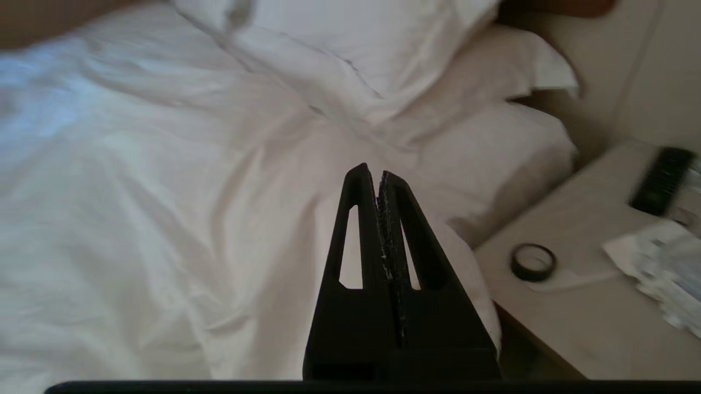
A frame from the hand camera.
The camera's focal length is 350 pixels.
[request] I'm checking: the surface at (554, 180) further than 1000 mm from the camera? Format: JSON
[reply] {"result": false}
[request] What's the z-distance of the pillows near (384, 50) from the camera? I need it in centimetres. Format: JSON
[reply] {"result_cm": 56.4}
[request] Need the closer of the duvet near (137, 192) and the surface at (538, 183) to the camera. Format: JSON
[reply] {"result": "duvet near (137, 192)"}
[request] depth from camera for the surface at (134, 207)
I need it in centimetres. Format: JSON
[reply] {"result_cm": 46.7}
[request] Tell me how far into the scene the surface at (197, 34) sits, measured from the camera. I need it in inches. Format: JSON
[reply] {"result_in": 40.6}
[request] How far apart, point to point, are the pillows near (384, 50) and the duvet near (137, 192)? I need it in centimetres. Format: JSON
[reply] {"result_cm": 41.3}
